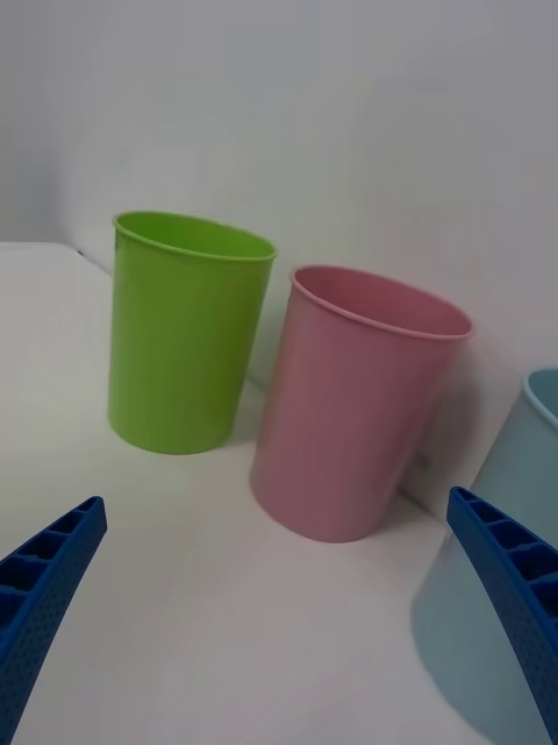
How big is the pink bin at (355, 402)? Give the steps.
Actual span ≈ 26.7 cm
Edges: (311, 539), (389, 279)
Apparent span = √((389 − 311)² + (539 − 279)²) = 271 px
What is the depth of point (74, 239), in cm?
99.3
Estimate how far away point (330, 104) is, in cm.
49.2
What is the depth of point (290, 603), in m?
0.362
